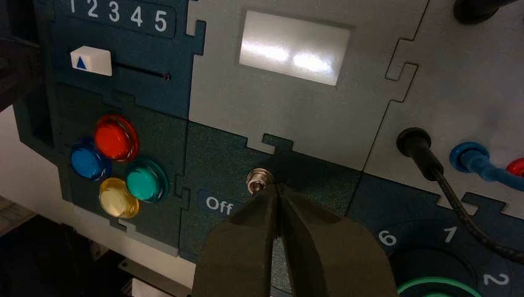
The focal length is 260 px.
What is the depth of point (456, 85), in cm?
10.8
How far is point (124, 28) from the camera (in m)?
0.144
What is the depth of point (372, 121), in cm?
12.3
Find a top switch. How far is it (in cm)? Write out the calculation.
Position in the image: (259, 181)
Endpoints: (247, 185), (270, 172)
Span in pixels = sqrt((270 - 247)**2 + (185 - 172)**2) = 26 px
Real span ~ 1.5 cm
Distance from the camera = focal length * real span / span in pixels = 260 * 1.5 / 26 = 15.0 cm
